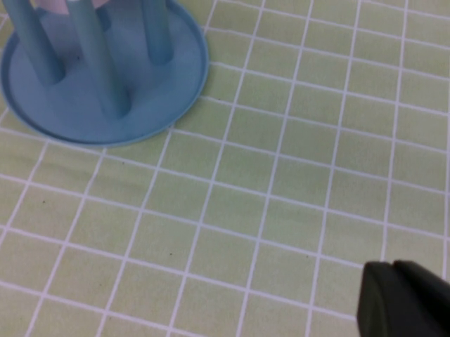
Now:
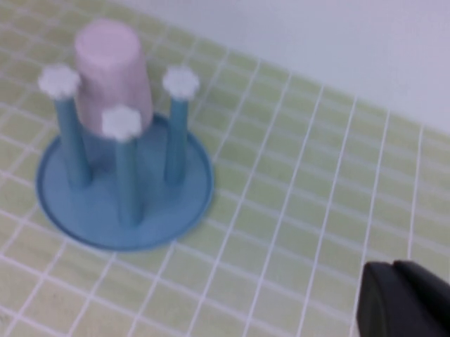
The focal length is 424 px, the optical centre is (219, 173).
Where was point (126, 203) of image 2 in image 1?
[105, 88]
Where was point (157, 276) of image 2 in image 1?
[157, 166]
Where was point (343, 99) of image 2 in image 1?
out of view
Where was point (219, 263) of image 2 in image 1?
[227, 142]
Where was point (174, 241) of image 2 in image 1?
[172, 126]
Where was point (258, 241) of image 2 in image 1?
[268, 113]
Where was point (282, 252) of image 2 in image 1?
[298, 121]
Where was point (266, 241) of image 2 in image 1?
[278, 112]
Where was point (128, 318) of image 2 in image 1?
[131, 214]
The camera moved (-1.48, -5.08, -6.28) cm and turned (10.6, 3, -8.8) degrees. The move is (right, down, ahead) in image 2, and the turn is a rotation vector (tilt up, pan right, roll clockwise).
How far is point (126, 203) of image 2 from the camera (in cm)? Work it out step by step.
Same point in image 1: (105, 88)
Lens distortion: small
Corrected for the turn = (105, 88) rotated by (-10.6, -3, 8.8) degrees = (92, 149)
Disparity in y = 149 − 203 = -54 px
Pixels from centre = 149 − 173 = -24 px
Depth = (focal length × move down − pixels from centre × move ahead) / disparity = (424 × (-5.08) − (-24) × (-6.28)) / (-54) = (-2153.92 − 150.72) / (-54) = -2304.64 / (-54) = 42.7 cm
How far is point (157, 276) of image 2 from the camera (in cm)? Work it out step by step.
Same point in image 1: (157, 166)
Lens distortion: small
Corrected for the turn = (157, 166) rotated by (-10.6, -3, 8.8) degrees = (129, 234)
Disparity in y = 234 − 276 = -42 px
Pixels from centre = 234 − 173 = 61 px
Depth = (focal length × move down − pixels from centre × move ahead) / disparity = (424 × (-5.08) − 61 × (-6.28)) / (-42) = (-2153.92 − (-383.08)) / (-42) = -1770.84 / (-42) = 42.2 cm
